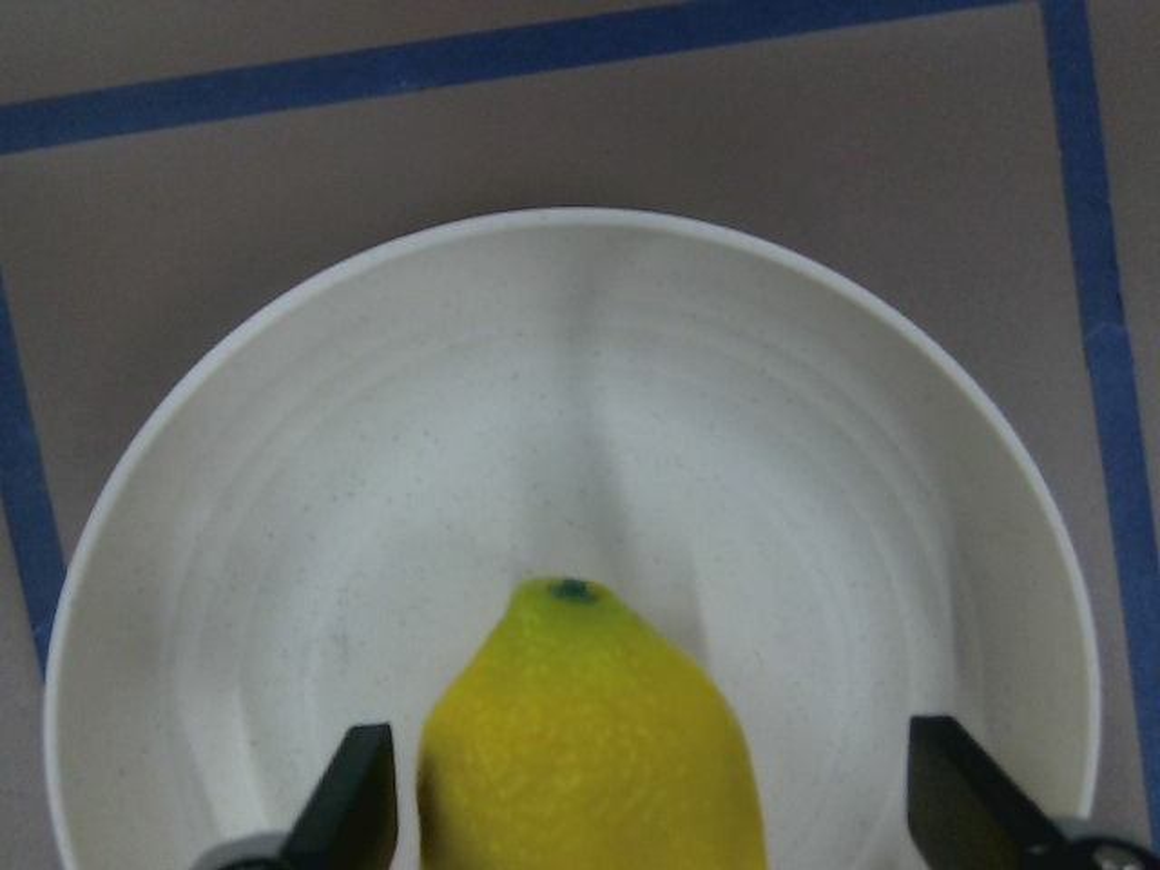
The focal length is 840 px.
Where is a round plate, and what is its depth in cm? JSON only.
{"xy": [655, 406], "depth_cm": 17.5}
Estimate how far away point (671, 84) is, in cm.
17.4
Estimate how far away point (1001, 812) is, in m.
0.113
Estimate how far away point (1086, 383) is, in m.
0.183
